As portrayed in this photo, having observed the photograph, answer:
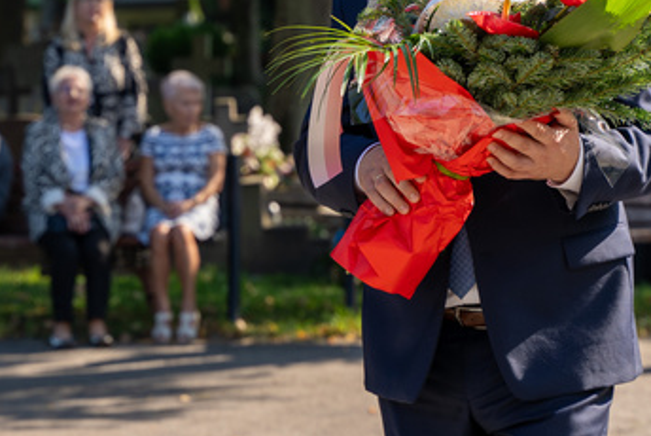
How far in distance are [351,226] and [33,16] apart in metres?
66.1

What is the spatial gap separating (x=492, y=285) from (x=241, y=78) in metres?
21.4

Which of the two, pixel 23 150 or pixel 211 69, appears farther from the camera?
pixel 211 69

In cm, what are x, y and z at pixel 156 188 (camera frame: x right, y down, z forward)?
(-115, -20, 1089)

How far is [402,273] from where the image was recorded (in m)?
3.54

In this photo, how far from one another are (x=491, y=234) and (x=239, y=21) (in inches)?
852

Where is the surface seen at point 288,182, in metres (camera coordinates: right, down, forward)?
(-0.29, -0.27, 12.49)

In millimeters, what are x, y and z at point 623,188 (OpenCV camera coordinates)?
(645, -64, 3483)

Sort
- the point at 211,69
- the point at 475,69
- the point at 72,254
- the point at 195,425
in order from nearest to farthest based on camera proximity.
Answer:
1. the point at 475,69
2. the point at 195,425
3. the point at 72,254
4. the point at 211,69

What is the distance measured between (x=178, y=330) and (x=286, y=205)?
1723 mm

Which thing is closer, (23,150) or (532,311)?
(532,311)

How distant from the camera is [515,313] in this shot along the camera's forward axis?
11.4 ft

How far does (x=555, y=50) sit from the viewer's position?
3311 millimetres

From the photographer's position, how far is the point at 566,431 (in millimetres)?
3472

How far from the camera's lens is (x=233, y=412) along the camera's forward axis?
8334 mm

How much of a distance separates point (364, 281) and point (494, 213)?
330 millimetres

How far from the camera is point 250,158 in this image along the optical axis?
12270 millimetres

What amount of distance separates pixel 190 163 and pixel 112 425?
317 cm

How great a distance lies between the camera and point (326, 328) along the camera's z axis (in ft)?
34.5

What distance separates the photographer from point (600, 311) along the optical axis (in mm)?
3552

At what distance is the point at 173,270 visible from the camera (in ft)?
38.8

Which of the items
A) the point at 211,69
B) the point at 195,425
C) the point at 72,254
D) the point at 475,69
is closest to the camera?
the point at 475,69
